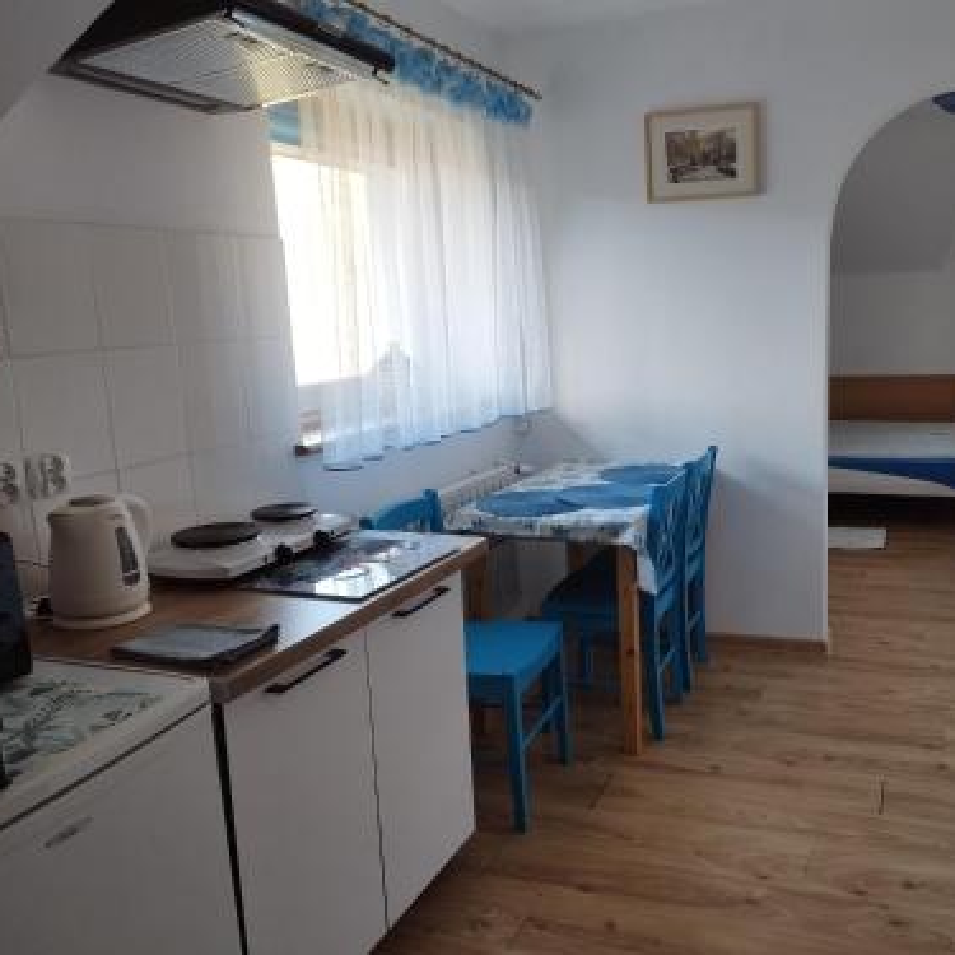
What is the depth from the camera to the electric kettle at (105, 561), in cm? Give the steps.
Opposite edges: (99, 493), (99, 628)
Actual size across the line of sight ≈ 24.0 cm
Size in the image = 628 - 493 = 135 px
Focal length ≈ 920 px
Distance from the camera = focal length · actual size / size in the image = 920 · 24.0 / 135 = 163.6 cm
